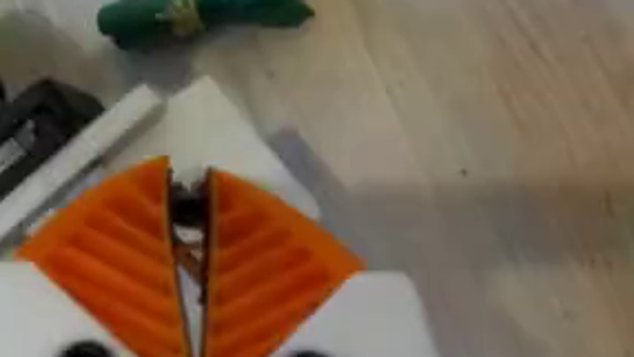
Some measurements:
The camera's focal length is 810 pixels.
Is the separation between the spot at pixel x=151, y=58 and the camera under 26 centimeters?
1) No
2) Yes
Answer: 1) No
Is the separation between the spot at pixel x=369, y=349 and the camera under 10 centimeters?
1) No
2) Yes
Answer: 1) No
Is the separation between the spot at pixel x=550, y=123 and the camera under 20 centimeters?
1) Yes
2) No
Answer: 2) No
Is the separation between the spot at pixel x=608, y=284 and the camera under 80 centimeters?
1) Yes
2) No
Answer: 1) Yes
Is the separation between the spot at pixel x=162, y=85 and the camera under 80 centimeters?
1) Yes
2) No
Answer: 1) Yes
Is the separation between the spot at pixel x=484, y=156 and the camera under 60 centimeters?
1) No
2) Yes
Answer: 2) Yes
